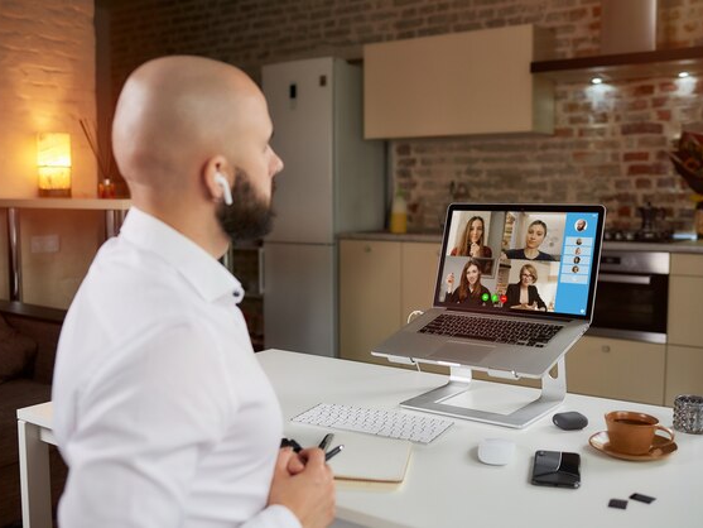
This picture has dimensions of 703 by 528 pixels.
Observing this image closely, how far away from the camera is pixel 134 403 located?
0.83 metres

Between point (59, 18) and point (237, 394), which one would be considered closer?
point (237, 394)

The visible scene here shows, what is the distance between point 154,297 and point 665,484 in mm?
963

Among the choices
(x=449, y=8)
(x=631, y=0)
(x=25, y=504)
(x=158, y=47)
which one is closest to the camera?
(x=25, y=504)

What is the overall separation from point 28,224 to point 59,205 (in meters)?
0.62

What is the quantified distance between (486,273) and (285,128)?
10.9 feet

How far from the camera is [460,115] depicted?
15.0 feet

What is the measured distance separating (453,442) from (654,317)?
259cm

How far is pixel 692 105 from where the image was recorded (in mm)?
4213

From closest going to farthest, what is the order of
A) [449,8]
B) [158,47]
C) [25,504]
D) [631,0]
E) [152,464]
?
1. [152,464]
2. [25,504]
3. [631,0]
4. [449,8]
5. [158,47]

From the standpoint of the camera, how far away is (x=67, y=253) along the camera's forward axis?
4.56 meters

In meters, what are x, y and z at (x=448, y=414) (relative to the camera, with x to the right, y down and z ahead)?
(0.22, 0.34, 1.77)

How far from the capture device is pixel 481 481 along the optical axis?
1.38m

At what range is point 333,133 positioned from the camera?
4.92 m

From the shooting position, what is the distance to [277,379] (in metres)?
2.11

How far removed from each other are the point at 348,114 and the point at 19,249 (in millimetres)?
2129

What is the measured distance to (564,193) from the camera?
4.69 m

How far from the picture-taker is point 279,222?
518 centimetres

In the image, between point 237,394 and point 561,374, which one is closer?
point 237,394

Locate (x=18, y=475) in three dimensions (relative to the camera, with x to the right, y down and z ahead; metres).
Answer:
(-1.20, 0.76, 2.85)

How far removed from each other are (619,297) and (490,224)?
87.4 inches

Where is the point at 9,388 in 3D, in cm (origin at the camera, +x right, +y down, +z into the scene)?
(-139, 50, 320)

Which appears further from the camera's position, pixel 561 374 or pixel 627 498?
pixel 561 374
